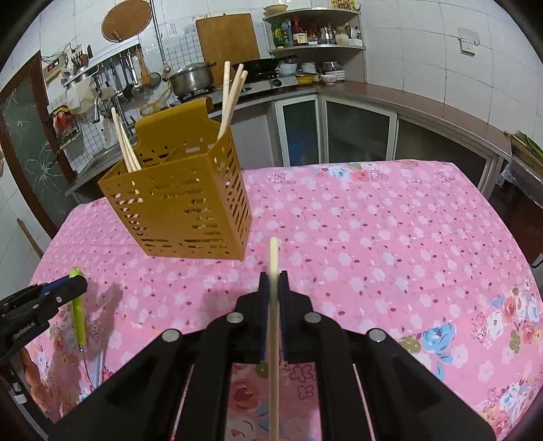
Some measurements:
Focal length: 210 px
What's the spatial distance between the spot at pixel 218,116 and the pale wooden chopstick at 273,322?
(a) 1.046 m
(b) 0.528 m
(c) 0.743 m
(a)

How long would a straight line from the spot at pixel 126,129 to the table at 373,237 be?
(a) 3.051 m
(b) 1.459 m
(b)

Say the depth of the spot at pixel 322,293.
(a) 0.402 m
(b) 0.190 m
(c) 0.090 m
(b)

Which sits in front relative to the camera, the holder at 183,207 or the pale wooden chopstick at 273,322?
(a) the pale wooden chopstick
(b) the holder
(a)

